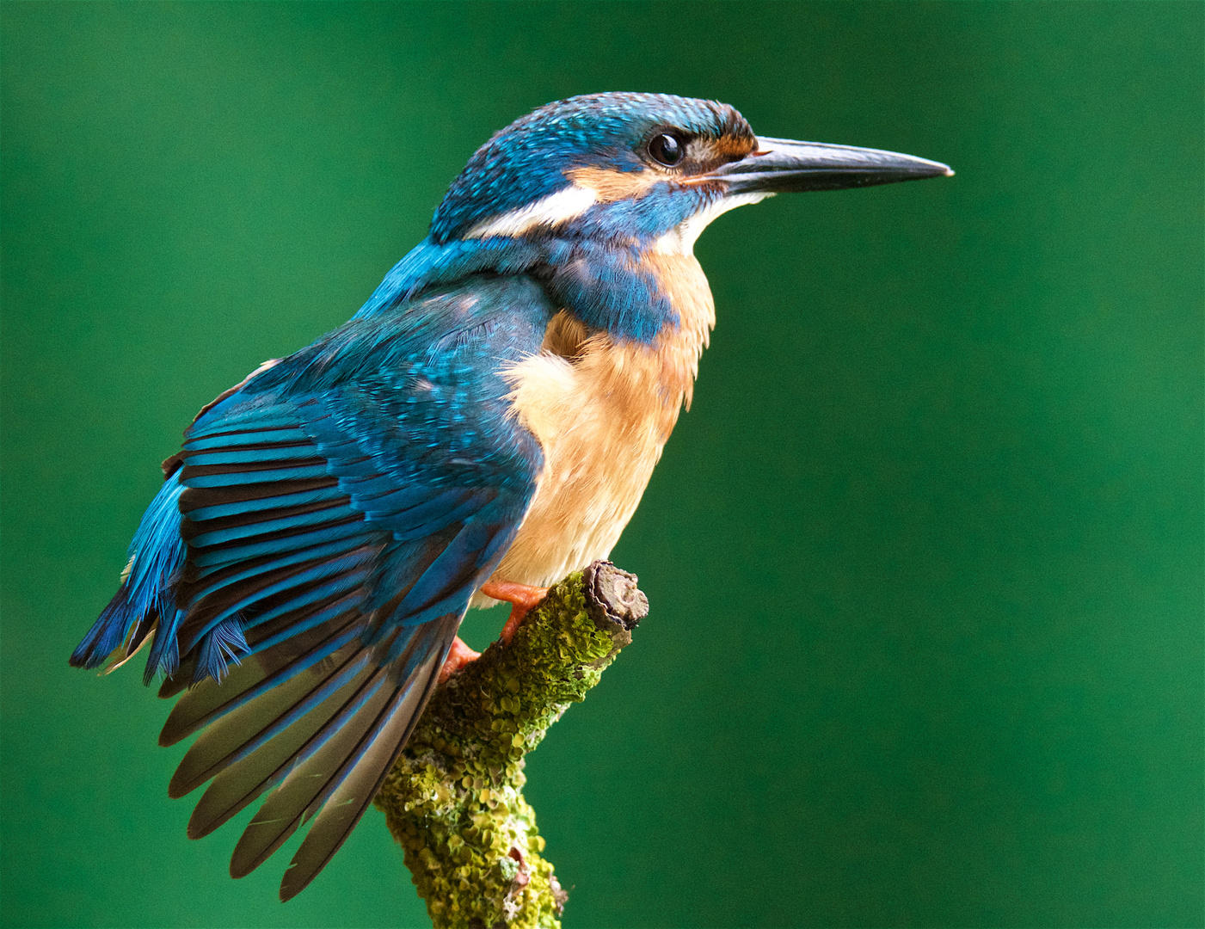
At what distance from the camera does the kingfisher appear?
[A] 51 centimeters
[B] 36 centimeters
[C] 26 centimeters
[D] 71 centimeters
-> [C] 26 centimeters
